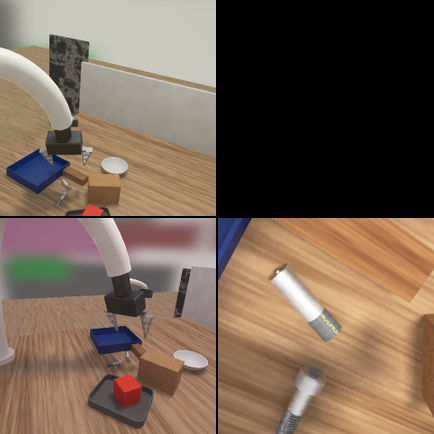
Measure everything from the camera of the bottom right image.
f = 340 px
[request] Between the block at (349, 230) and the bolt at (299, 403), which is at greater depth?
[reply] bolt
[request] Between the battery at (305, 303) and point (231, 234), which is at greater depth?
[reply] battery at (305, 303)
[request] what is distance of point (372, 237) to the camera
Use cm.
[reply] 17.2
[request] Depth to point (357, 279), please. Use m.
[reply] 0.207
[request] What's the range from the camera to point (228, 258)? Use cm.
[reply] 19.1
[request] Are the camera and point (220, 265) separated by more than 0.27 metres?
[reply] No
